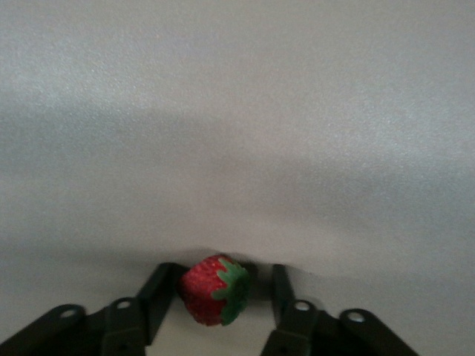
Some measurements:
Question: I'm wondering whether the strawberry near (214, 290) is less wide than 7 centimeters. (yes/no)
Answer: yes

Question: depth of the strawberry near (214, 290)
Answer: Looks like 12.4 centimeters.

